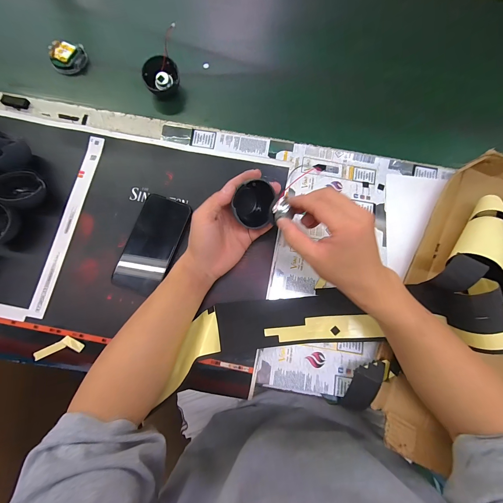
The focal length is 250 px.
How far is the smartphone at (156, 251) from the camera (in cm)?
37.7
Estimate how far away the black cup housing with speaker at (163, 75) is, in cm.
43.2
